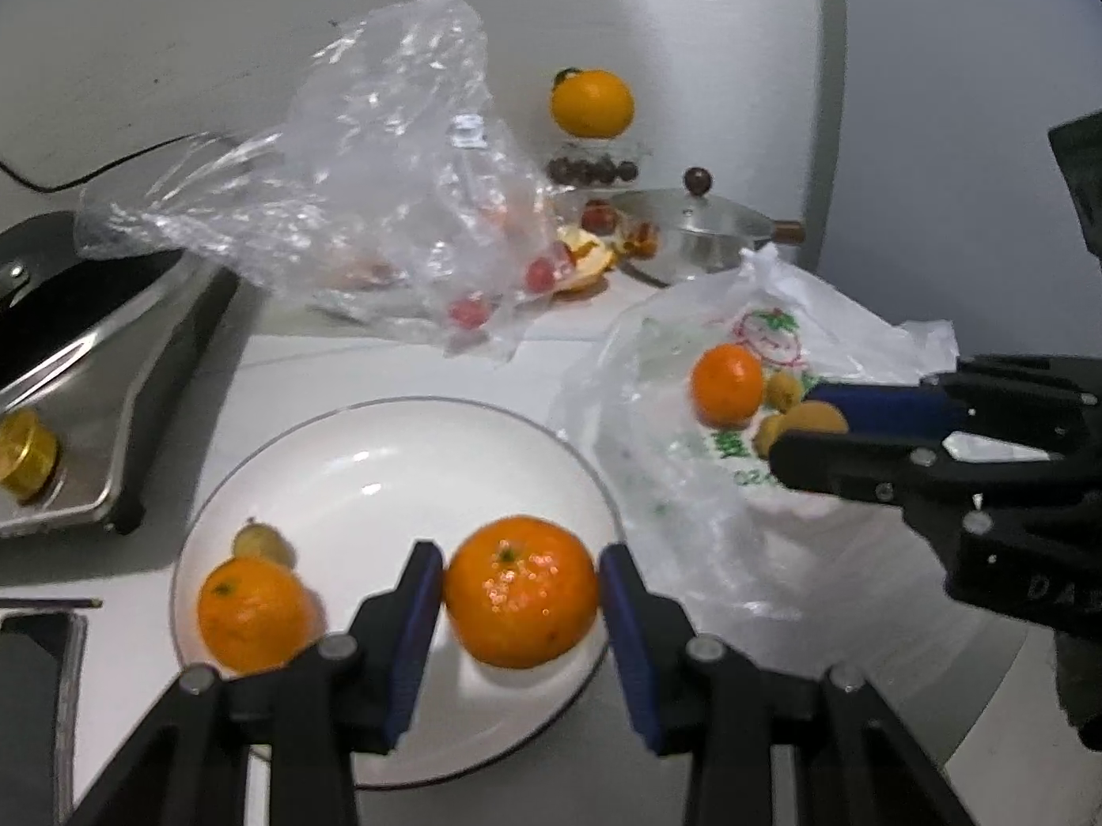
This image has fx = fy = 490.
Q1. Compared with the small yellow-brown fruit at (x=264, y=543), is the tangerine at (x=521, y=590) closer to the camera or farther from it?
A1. closer

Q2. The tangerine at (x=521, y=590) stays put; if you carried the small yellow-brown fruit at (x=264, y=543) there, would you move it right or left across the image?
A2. right

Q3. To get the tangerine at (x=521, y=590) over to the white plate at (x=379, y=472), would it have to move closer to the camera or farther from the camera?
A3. farther

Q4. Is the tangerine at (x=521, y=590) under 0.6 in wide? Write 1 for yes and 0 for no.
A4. 0

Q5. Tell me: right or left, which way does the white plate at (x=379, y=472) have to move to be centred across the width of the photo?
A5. right

